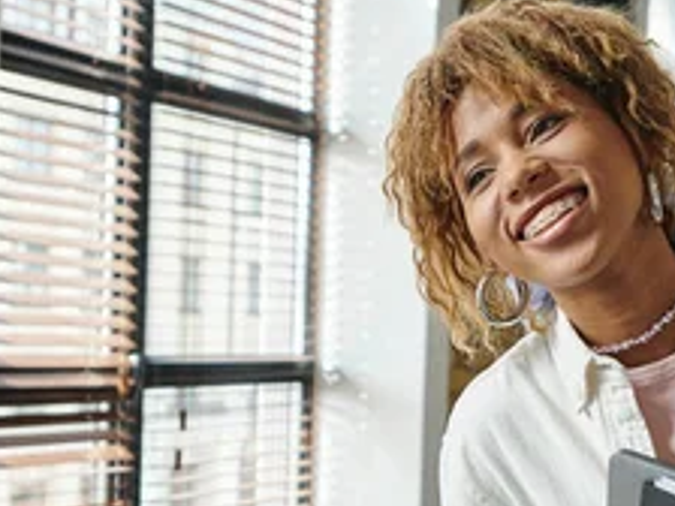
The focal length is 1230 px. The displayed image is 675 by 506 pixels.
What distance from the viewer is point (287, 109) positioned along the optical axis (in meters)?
2.96

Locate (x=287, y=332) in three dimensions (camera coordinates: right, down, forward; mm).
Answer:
(-118, 194, 3016)

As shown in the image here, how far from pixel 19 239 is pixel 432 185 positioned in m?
1.28

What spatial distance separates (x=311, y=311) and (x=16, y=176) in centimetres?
98

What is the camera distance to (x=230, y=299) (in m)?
2.85

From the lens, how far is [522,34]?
1.16m

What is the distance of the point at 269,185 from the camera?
2939 mm

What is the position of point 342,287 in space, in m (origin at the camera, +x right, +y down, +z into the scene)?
(0.01, 0.09, 3.10)

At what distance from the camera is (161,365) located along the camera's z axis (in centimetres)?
265

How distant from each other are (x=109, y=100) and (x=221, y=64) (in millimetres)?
350

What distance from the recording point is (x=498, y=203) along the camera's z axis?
1.12m

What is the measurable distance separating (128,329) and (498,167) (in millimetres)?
1584

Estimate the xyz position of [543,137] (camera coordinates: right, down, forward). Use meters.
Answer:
(0.19, -0.11, 1.11)

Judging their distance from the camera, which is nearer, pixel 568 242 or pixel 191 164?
pixel 568 242

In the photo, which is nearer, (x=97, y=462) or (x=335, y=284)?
(x=97, y=462)

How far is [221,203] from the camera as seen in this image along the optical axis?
9.22 ft

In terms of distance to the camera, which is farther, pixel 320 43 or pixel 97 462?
pixel 320 43

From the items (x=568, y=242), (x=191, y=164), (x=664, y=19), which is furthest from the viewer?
(x=664, y=19)

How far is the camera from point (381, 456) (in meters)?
3.04

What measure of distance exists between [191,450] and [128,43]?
2.92 ft

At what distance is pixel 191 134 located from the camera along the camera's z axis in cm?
273

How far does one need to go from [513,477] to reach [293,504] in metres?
1.83

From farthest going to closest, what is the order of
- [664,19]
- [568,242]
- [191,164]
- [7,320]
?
[664,19]
[191,164]
[7,320]
[568,242]
